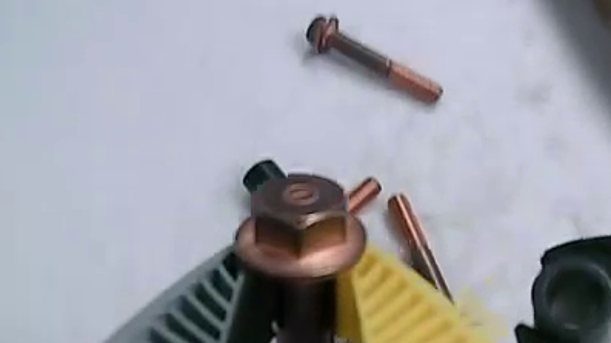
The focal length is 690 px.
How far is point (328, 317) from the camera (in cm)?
11.6
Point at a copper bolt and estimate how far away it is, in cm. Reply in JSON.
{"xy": [325, 34], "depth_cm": 35.1}
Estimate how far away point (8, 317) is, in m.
0.302
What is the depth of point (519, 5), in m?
0.365
